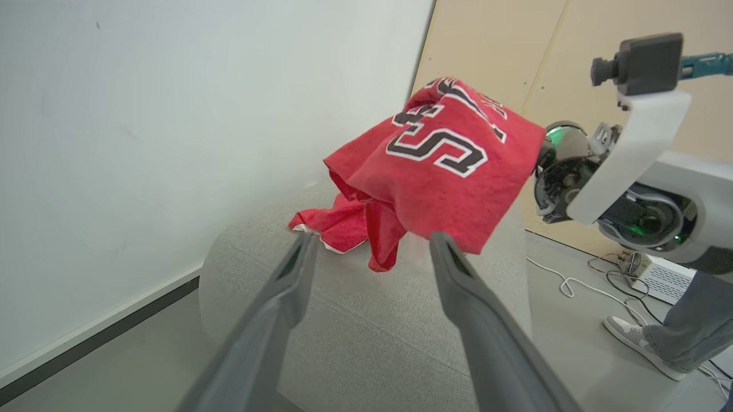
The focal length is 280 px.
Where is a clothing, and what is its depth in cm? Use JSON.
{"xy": [436, 167], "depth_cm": 16.0}
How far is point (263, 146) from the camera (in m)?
0.772
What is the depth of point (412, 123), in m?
0.175
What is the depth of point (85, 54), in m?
0.380
